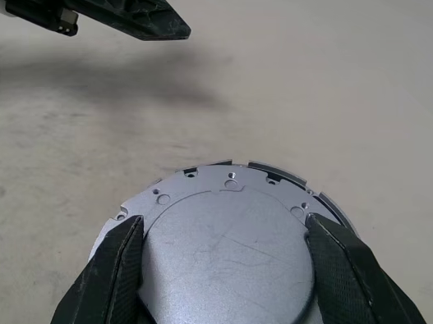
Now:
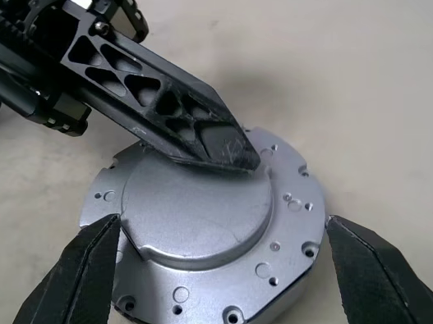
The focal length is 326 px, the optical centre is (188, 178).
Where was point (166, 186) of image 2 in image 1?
moved
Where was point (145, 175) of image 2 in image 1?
moved
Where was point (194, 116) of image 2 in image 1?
moved
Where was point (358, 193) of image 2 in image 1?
hidden
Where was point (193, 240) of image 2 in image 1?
moved
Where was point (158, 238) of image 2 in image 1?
moved
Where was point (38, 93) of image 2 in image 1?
moved
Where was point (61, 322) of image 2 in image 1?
on the gripper
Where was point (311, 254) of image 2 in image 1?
moved
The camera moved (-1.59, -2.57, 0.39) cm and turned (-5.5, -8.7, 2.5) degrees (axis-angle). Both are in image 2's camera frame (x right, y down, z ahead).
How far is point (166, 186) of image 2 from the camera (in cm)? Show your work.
In image 1: it moved, so can't triangulate
Depth: about 11.7 cm
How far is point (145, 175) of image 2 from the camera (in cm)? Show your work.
In image 1: it moved, so can't triangulate
Depth: about 12.2 cm
